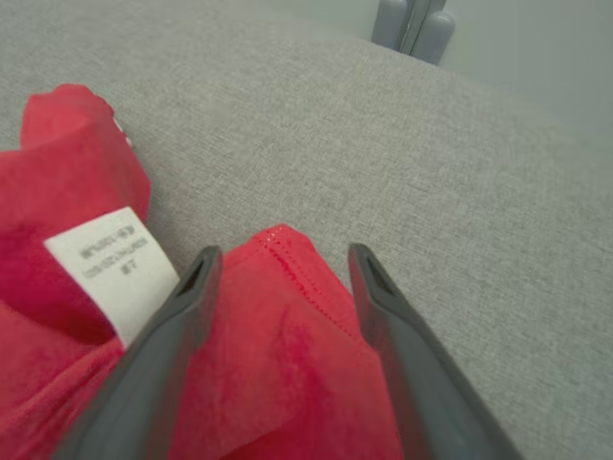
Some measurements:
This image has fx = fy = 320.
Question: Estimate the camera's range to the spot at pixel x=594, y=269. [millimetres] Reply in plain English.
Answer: I'd estimate 169 mm.

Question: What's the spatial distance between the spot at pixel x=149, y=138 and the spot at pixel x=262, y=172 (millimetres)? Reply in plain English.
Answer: Around 67 mm.

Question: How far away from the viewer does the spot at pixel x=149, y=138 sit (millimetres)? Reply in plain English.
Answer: That's 166 mm.

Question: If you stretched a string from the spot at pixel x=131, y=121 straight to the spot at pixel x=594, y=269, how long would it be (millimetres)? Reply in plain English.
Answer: 258 mm or so.

